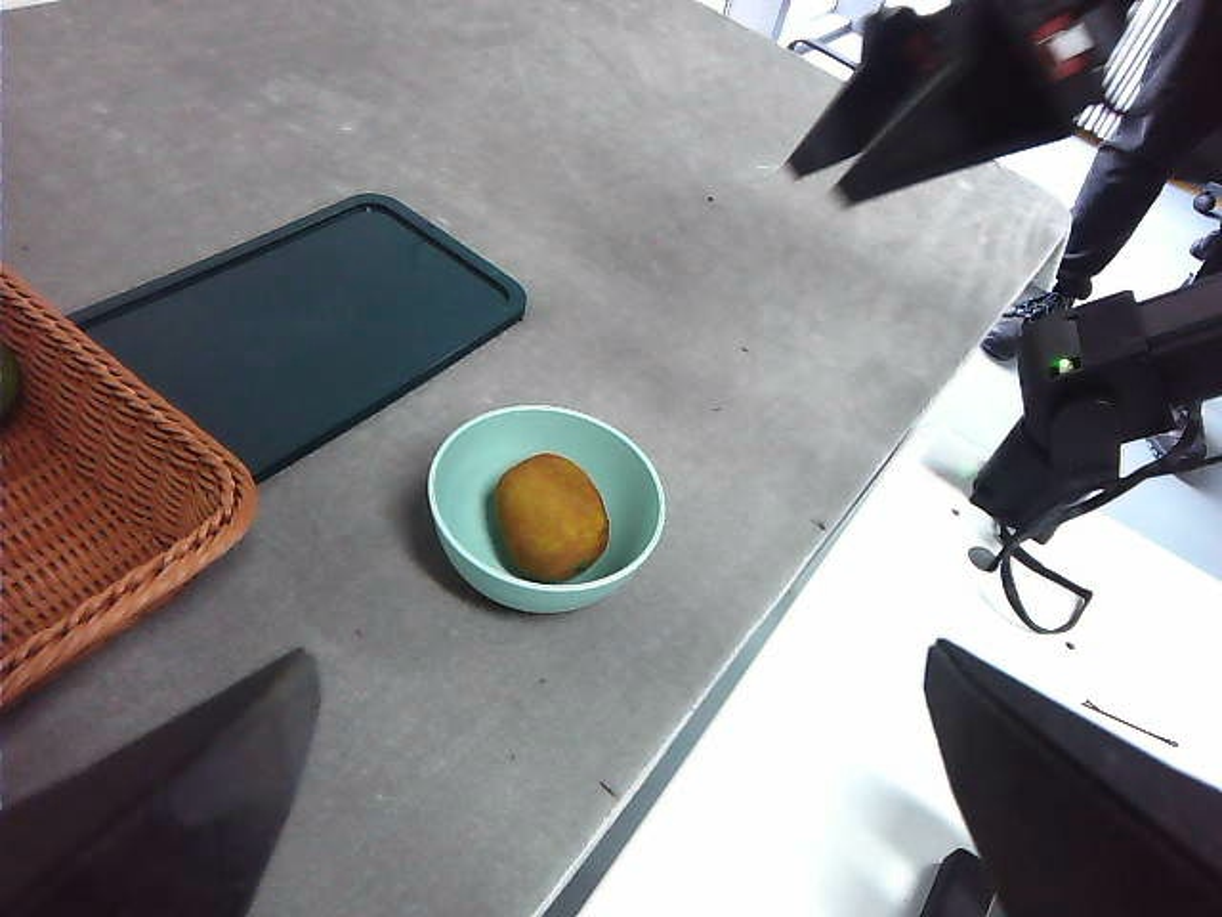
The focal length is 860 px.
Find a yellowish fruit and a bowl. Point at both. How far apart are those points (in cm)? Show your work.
Yellowish fruit: pixel (552, 514), depth ≈ 44.4 cm
Bowl: pixel (459, 503), depth ≈ 46.4 cm
Difference across the image ≈ 5.2 cm
Depth difference = 46.4 - 44.4 = 2.0 cm
Distance = √(difference across the image² + depth difference²) = √(5.2² + 2.0²) = 5.6 cm
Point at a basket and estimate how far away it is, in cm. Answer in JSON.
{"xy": [96, 499], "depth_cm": 42.7}
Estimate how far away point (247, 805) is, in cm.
10.3
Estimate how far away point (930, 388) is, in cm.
65.8
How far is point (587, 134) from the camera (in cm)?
79.4
